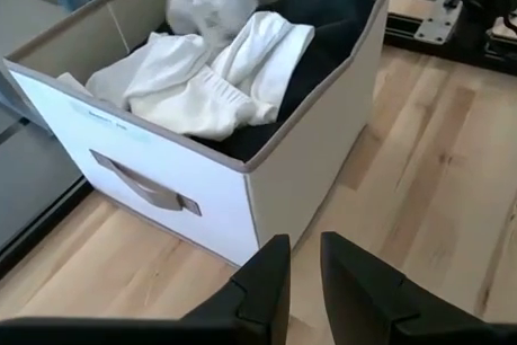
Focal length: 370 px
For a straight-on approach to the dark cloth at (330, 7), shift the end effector 5.5 cm to the right and 10.2 cm up.
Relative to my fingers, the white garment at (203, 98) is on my left.
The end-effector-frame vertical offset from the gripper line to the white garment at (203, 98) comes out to 1.4 cm up.
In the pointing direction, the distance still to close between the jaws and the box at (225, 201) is 17.3 cm.
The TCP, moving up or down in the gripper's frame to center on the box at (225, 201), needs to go 5.6 cm down.
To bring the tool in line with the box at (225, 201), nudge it left.
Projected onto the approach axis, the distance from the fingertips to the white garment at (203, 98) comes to 26.1 cm.
